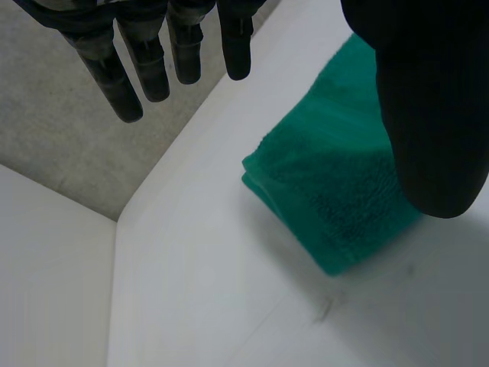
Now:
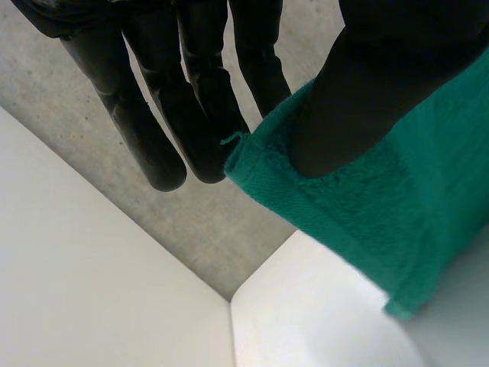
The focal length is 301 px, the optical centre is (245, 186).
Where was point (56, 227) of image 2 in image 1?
out of view
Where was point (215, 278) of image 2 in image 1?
[95, 198]
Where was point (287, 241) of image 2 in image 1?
[173, 143]
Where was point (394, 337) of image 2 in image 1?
[248, 211]
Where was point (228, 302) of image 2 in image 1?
[115, 222]
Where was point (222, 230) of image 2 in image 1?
[89, 139]
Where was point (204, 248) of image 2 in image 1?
[70, 164]
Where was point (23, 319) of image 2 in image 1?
out of view
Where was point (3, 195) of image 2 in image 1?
out of view
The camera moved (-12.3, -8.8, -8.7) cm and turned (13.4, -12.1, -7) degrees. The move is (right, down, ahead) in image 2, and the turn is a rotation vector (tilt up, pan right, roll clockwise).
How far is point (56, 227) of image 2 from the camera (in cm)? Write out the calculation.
Same point in image 1: out of view, so can't triangulate
Depth by eye: about 50.9 cm
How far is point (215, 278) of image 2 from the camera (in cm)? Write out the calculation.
Same point in image 1: (95, 198)
Lens distortion: small
Without the rotation = (95, 198) rotated by (-13.4, 12.1, 7) degrees = (160, 253)
Shift in x = 160 - 215 = -55 px
Pixels from centre = 160 - 245 = -85 px
Depth = (focal length * move right - pixels from centre * move ahead) / shift = (301 * (-12.3) - (-85) * (-8.7)) / (-55) = (-3702.3 - 739.5) / (-55) = -4441.8 / (-55) = 80.8 cm
